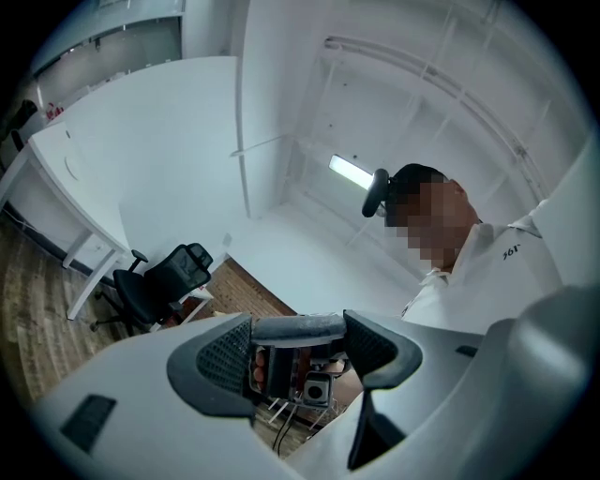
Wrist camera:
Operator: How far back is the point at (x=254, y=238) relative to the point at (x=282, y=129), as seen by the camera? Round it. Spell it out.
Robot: eighty-eight centimetres
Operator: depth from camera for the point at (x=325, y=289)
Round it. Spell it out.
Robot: two hundred fifty-two centimetres
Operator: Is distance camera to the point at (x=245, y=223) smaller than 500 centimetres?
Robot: yes
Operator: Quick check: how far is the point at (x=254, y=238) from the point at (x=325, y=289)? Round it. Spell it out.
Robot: one hundred sixty-seven centimetres
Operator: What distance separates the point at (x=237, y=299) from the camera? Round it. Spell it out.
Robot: two hundred thirty centimetres
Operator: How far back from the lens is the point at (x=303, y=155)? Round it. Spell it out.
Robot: two hundred thirty-six centimetres
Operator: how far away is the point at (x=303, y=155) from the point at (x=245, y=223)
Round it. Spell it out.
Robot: one hundred seventy-two centimetres
